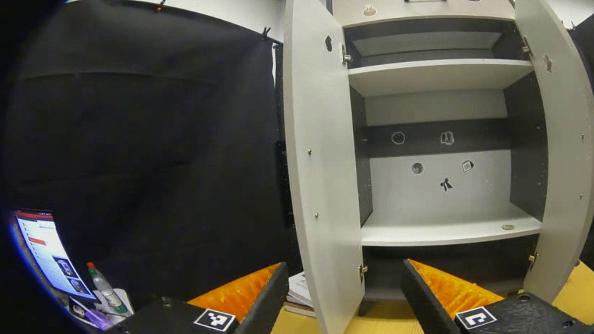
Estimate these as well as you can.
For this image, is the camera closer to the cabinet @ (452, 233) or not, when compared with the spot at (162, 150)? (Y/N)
Y
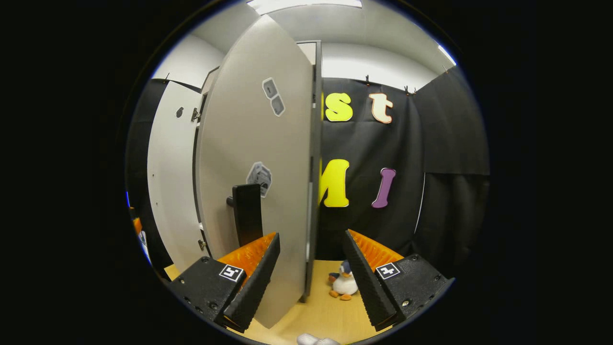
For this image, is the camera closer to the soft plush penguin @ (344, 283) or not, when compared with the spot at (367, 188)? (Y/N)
Y
